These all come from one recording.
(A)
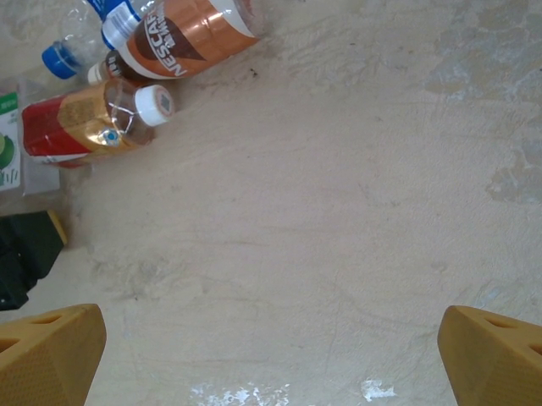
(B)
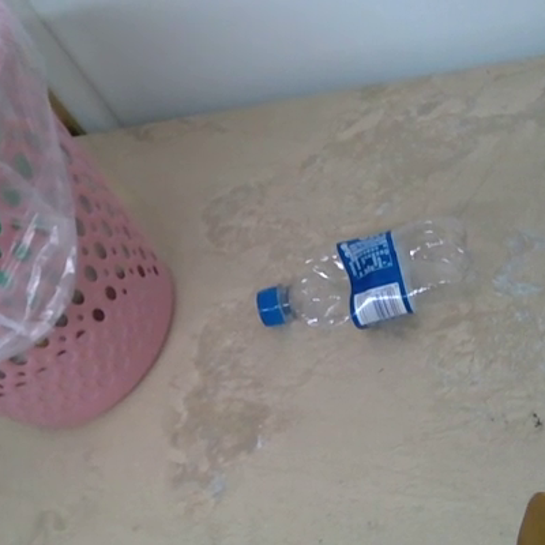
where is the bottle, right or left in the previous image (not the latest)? left
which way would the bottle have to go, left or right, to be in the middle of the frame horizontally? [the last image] left
